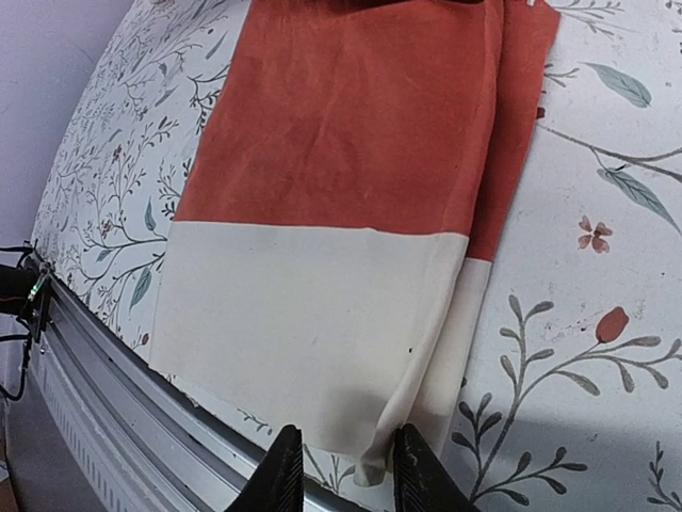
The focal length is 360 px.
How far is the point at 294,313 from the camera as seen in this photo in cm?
13.2

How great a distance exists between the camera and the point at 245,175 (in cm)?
16.1

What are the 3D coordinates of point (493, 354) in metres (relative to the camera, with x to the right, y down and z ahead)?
(0.043, 0.028, 0.094)

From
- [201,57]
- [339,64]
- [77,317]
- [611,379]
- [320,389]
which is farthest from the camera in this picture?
[77,317]

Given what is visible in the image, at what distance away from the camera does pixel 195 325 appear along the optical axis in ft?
0.530

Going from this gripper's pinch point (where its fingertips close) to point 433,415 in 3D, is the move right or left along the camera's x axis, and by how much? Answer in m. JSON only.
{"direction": "right", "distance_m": 0.025}

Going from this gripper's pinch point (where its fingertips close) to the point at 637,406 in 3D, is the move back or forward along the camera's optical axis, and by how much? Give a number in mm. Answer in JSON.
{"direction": "back", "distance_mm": 25}

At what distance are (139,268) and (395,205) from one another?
0.558 ft

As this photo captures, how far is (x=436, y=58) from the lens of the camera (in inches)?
4.73

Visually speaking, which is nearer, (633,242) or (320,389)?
(633,242)

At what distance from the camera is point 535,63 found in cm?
10.2

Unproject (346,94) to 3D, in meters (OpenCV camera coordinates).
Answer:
(0.002, -0.065, 0.139)

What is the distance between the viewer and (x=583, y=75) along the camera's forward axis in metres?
0.094

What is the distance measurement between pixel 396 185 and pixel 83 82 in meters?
0.705

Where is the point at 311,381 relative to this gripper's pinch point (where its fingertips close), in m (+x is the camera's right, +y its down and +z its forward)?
(-0.012, -0.008, 0.029)

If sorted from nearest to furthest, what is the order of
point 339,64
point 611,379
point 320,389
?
point 611,379 < point 320,389 < point 339,64

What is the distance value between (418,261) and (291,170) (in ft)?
0.220

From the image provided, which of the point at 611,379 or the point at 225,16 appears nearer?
the point at 611,379

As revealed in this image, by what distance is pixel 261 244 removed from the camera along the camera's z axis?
149 millimetres

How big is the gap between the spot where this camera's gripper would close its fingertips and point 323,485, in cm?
3.4

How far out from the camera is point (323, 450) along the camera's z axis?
113 mm

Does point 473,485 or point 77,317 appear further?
point 77,317

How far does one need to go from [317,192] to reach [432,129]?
4.9cm

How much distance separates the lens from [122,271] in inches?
8.53

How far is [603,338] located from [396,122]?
3.84 inches

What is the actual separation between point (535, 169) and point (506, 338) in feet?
0.170

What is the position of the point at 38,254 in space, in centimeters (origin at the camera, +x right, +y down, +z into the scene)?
(-43.0, 0.1, 38.9)
